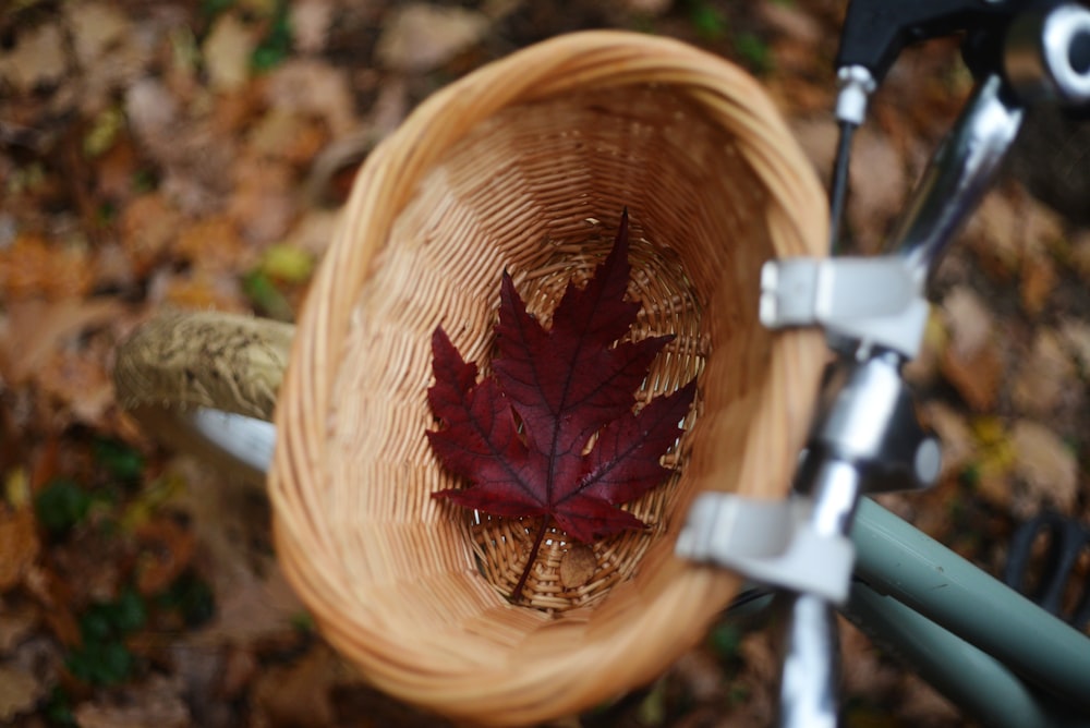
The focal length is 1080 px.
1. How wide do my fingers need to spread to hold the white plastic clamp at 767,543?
1.1 inches.
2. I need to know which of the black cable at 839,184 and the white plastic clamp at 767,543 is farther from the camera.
The black cable.
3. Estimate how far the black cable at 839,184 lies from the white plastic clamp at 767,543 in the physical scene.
6.0 inches.
